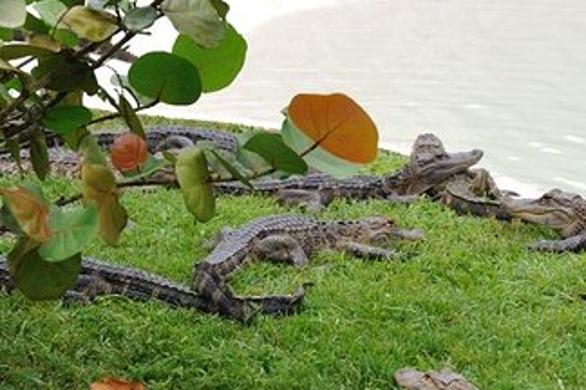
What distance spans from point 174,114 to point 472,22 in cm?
353

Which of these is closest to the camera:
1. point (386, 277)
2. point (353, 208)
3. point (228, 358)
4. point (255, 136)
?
point (255, 136)

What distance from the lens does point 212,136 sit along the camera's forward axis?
22.6ft

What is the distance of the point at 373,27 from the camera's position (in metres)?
10.8

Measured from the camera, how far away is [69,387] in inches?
163

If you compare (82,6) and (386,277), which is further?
(386,277)

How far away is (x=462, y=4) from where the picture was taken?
458 inches

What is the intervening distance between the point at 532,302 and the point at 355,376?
104 cm

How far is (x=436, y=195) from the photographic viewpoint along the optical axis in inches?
257

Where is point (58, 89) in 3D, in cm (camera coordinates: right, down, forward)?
(-59, -27, 383)

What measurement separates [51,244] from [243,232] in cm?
207

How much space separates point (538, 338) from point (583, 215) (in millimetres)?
1403

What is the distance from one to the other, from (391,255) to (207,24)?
2.21m

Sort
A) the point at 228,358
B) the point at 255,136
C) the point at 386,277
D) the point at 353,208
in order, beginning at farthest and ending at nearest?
the point at 353,208, the point at 386,277, the point at 228,358, the point at 255,136

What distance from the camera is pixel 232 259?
5271mm

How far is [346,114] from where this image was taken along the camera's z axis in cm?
355

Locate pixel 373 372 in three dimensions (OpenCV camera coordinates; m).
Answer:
(0.23, 0.51, 4.32)

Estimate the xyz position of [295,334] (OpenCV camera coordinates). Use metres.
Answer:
(0.01, 0.42, 4.59)

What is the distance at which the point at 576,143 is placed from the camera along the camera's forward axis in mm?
8127

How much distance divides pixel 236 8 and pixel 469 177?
14.8 feet

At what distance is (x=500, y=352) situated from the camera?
15.0ft

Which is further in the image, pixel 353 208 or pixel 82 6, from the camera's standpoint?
pixel 353 208

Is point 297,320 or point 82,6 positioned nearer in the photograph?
point 82,6
